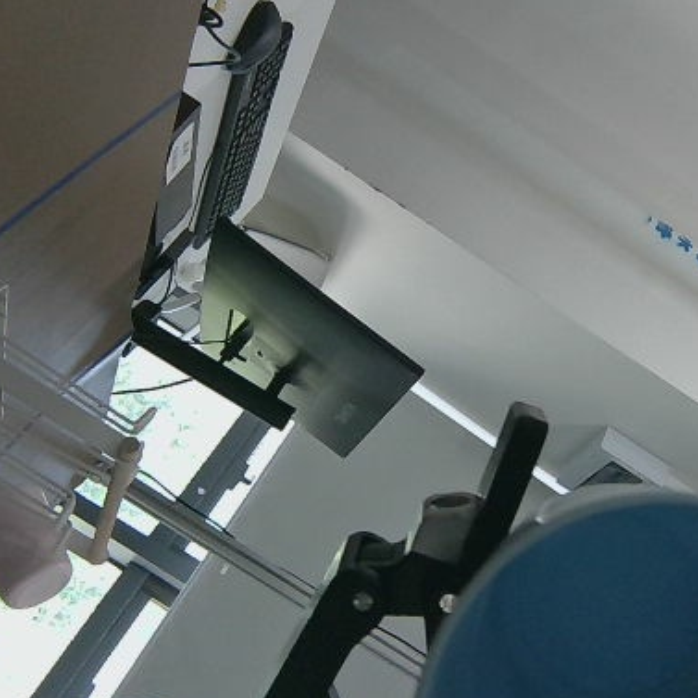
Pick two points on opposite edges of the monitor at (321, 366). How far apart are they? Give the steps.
Actual span ≈ 31.3 cm
Edge pixels: (205, 278), (384, 414)
Span in the image = √((384 − 205)² + (414 − 278)²) = 225 px
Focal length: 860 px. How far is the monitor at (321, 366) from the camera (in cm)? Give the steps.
Distance = focal length × actual span ÷ span in the image = 860 × 31.3 ÷ 225 = 119.6 cm
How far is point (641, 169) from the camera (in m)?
2.85
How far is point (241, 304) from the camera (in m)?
1.18
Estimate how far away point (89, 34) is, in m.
0.58
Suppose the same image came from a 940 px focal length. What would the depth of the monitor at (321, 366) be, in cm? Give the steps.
Distance = focal length × actual span ÷ span in the image = 940 × 31.3 ÷ 225 = 130.8 cm
